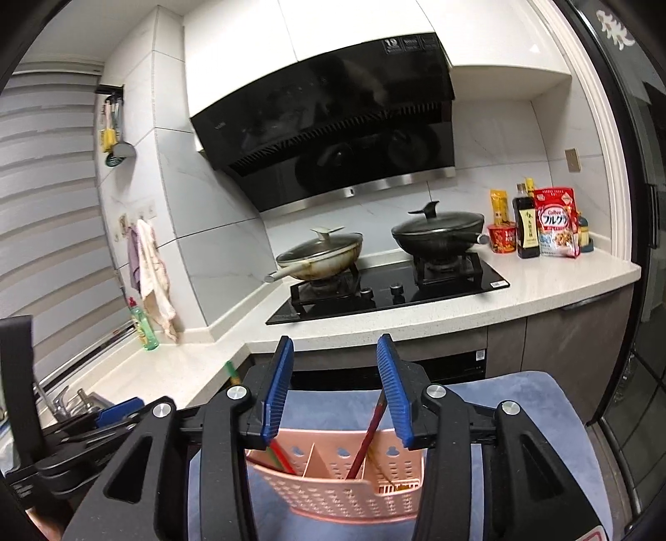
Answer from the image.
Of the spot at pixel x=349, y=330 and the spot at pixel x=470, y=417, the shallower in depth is the spot at pixel x=470, y=417.
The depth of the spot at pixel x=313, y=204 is 1.099 m.
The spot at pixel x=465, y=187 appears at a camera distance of 0.975 m.
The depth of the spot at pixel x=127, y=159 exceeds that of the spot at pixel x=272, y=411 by 0.561 m.
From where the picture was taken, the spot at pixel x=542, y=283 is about 0.560 m away.
